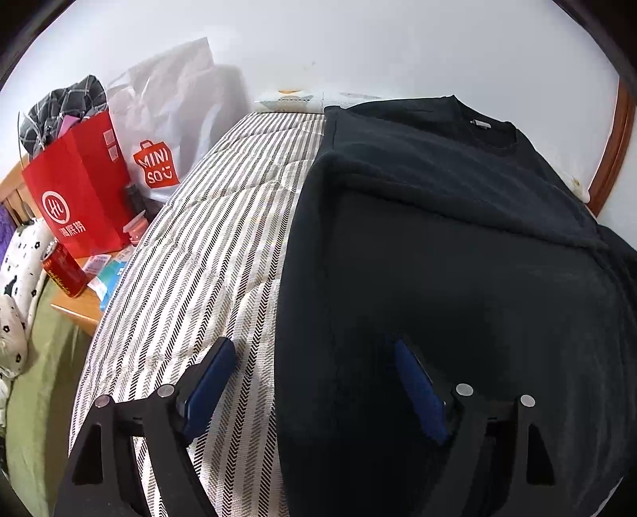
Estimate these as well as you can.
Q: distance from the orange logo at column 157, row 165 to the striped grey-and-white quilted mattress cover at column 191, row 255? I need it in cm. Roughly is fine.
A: 31 cm
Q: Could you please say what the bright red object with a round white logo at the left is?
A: A shopping bag
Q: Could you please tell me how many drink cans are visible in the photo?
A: One
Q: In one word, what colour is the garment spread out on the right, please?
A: Black
